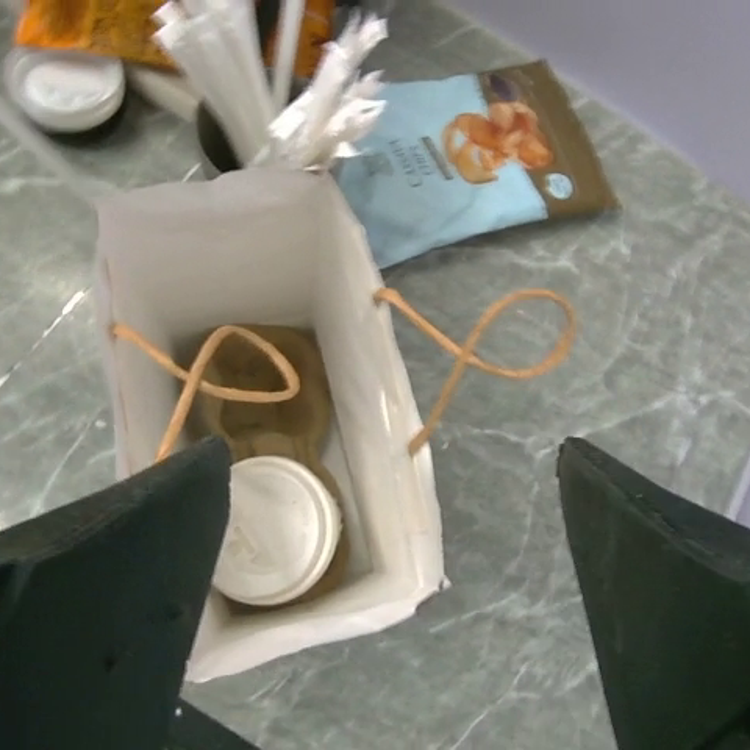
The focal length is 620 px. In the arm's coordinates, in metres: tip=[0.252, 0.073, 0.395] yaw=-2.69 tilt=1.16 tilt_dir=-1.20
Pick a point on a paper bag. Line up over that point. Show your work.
Paper bag: at (253, 246)
Spot straight below the gripper: (342, 510)
Gap right in the image ≈ -0.060 m
Gap up in the image ≈ 0.146 m
Image right, in the arm's axes = (cos(yaw), sin(yaw)) = (cos(-2.69), sin(-2.69)) = (-0.900, -0.436)
Image up, in the arm's axes = (-sin(yaw), cos(yaw)) = (0.436, -0.900)
Move = gap right · image right + gap up · image up = -0.060 · (-0.900, -0.436) + 0.146 · (0.436, -0.900) = (0.118, -0.105) m
Goal = tip + move = (0.252, 0.073) + (0.118, -0.105) = (0.370, -0.032) m
Length of the move = √(0.118² + (-0.105)²) = 0.158 m
Lined up before the move (within 0.02 m)? 0.158 ≥ 0.02, so no
